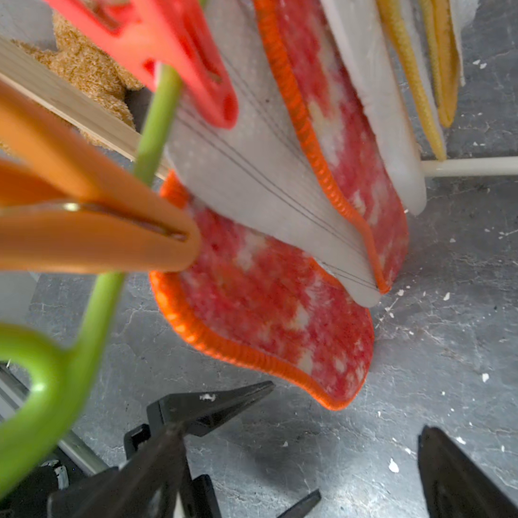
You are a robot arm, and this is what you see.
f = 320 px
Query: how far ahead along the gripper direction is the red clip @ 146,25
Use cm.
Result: 2.5 centimetres
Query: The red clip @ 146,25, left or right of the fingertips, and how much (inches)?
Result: 1.5 inches left
